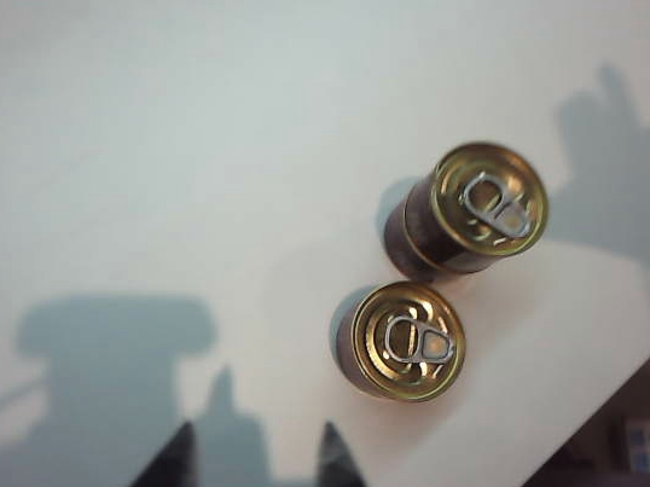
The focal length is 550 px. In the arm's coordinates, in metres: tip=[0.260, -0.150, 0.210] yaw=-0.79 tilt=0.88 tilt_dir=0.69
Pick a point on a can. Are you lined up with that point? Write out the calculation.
Can: pixel (400, 348)
Where the gripper would land if lowered straight down: (250, 437)
Gap right in the picture ≈ 0.065 m
Gap up in the picture ≈ 0.038 m
Picture right, in the arm's axes = (cos(yaw), sin(yaw)) = (cos(-0.79), sin(-0.79)) = (0.704, -0.710)
Picture up, in the arm's axes = (-sin(yaw), cos(yaw)) = (0.710, 0.704)
Move = gap right × picture right + gap up × picture up = 0.065 × (0.704, -0.710) + 0.038 × (0.710, 0.704) = (0.073, -0.019) m
Goal = tip + move = (0.260, -0.150) + (0.073, -0.019) = (0.333, -0.169) m
Length of the move = √(0.073² + (-0.019)²) = 0.075 m
Lined up (within 0.02 m)? 0.075 ≥ 0.02, so no
